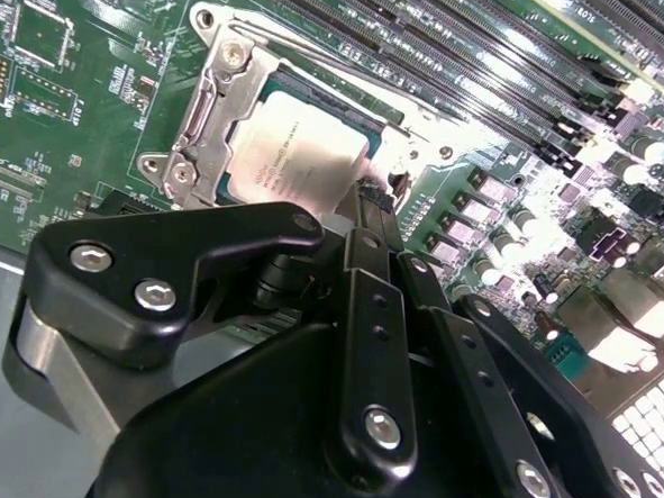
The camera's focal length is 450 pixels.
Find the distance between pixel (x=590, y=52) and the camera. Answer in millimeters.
145 mm
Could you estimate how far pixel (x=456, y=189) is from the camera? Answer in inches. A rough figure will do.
7 in
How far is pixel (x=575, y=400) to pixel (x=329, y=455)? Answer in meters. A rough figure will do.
0.06 m
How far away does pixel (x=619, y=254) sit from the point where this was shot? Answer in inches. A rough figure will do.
7 in
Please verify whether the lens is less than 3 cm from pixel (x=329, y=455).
No
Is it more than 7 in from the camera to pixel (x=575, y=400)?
No
